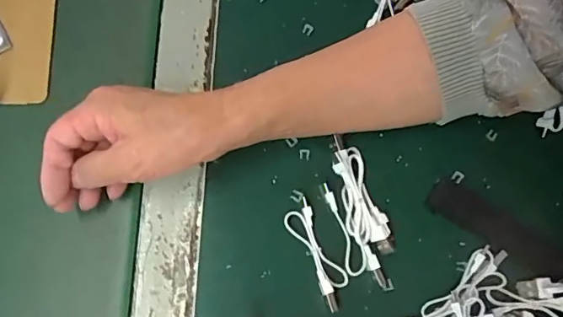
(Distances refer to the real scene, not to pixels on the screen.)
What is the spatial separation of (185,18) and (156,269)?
0.191 metres

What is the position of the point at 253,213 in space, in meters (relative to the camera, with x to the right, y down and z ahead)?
(-0.021, 0.040, 0.353)

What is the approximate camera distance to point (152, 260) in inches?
13.57

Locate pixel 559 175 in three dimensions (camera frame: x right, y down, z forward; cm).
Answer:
(21.4, 1.3, 37.4)

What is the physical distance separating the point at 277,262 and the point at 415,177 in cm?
12.2

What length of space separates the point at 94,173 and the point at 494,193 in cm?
28.8

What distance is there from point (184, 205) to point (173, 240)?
0.087 feet

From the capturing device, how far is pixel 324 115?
0.319 meters

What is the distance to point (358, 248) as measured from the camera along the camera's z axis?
1.113 ft

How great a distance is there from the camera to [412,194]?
1.196ft

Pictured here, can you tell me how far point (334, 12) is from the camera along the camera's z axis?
1.259 ft

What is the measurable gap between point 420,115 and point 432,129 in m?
0.033

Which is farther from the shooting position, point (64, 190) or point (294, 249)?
point (294, 249)

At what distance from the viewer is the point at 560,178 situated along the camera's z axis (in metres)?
0.373

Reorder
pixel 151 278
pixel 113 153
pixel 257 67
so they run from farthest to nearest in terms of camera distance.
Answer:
pixel 257 67 → pixel 151 278 → pixel 113 153

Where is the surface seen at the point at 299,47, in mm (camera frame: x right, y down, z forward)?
(14, -87, 381)

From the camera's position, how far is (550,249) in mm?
362

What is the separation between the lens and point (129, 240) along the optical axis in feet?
1.136

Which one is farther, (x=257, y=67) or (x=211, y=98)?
(x=257, y=67)

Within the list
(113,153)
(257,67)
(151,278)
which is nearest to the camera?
(113,153)

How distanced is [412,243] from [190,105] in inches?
7.44

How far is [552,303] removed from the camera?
0.346m

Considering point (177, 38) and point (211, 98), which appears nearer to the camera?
point (211, 98)
